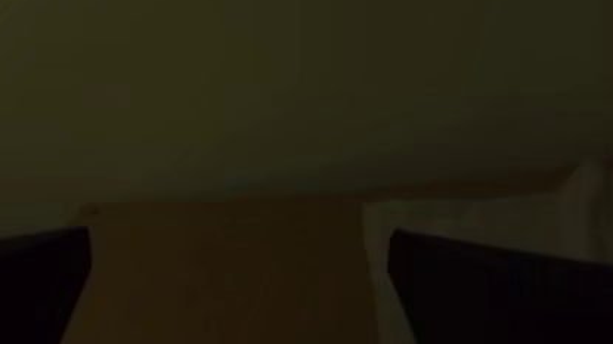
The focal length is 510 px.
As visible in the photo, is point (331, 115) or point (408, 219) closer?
point (408, 219)

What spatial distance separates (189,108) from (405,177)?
26.7 centimetres

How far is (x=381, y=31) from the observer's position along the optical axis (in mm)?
554

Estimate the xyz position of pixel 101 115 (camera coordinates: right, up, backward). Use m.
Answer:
(-0.238, 0.063, -0.560)

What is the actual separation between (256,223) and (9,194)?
344 millimetres

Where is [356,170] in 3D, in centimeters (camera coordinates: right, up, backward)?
(5.9, 0.1, -60.3)

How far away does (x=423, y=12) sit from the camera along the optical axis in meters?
0.550

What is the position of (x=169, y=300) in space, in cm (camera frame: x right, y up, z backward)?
(-9.9, -9.7, -36.2)

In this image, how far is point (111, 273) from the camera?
403 millimetres

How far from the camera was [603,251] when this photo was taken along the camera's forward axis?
1.215 feet

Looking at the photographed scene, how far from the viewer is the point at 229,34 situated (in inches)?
21.34

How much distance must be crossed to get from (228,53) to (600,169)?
17.93 inches

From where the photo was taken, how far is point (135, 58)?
1.777ft

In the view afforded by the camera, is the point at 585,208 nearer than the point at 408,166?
Yes

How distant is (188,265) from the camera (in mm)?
416

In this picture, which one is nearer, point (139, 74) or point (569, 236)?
point (569, 236)

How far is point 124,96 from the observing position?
555mm

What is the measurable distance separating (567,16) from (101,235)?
1.958 ft

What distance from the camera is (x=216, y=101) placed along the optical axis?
1.854ft

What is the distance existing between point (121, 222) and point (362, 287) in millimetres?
269

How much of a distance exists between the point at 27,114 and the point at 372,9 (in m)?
0.429
